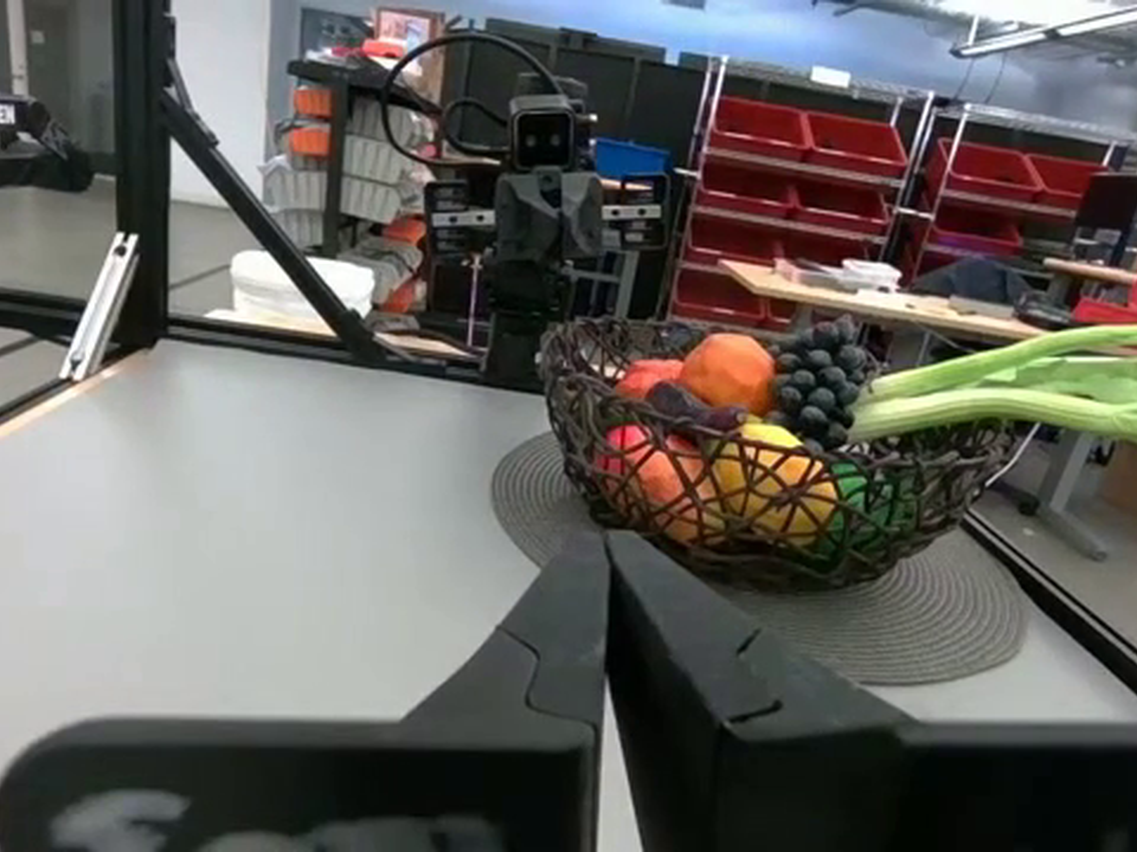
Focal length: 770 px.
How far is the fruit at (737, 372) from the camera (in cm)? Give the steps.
Actual size ≈ 6.3 cm
Edges: (684, 360), (772, 380)
Size in the image = √((772 - 684)² + (380 - 360)²) = 90 px
Depth = focal length × actual size / size in the image = 770 × 6.3 / 90 = 53.9 cm
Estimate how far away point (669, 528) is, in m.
0.44
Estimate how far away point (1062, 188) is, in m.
4.18
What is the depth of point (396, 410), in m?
0.66
